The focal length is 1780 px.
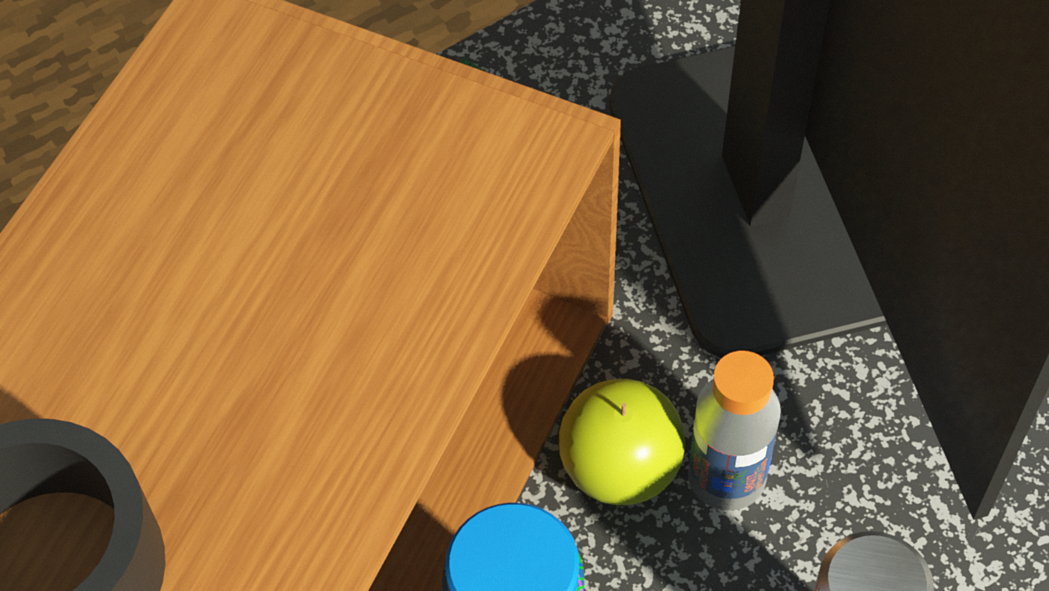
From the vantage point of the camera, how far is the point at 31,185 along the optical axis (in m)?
1.912

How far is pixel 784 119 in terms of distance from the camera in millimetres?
988

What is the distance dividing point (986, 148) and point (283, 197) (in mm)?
336

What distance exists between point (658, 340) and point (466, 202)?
0.216m

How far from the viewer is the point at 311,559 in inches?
30.40

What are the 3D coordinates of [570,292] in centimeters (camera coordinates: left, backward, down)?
(-2.7, -103.9, -0.2)

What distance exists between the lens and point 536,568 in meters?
0.807

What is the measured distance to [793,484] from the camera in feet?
3.256

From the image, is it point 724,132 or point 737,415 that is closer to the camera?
point 737,415

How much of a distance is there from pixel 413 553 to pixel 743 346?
22.6 cm

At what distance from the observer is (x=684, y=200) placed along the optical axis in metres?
1.084

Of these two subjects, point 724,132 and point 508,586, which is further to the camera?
point 724,132

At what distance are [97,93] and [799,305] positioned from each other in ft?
3.785

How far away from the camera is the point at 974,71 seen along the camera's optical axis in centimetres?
75.2

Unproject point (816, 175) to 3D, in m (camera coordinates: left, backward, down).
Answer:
(-0.179, -1.092, -0.074)

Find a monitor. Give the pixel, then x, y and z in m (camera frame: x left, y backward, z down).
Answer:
[900,181], at (-0.184, -0.874, -0.056)

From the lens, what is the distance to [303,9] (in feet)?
3.075

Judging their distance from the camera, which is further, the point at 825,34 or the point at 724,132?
the point at 724,132
